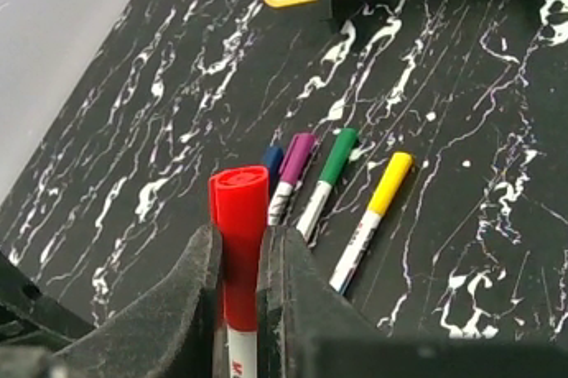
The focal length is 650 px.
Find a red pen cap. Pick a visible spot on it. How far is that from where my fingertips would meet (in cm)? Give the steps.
Where the fingertips would meet: pixel (249, 240), depth ~ 14.9 cm
Red pen cap: pixel (237, 189), depth ~ 14.0 cm
Ahead = object depth - fingertip depth = 14.0 - 14.9 = -0.9 cm
Right of the fingertips ~ -0.2 cm
Down from the fingertips ~ -1.2 cm
Straight-line distance = sqrt(ahead**2 + right**2 + down**2) = sqrt((-0.9)**2 + (-0.2)**2 + (-1.2)**2) = 1.5 cm
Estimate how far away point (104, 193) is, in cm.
60.1
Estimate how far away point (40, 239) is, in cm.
63.0
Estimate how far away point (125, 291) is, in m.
0.501
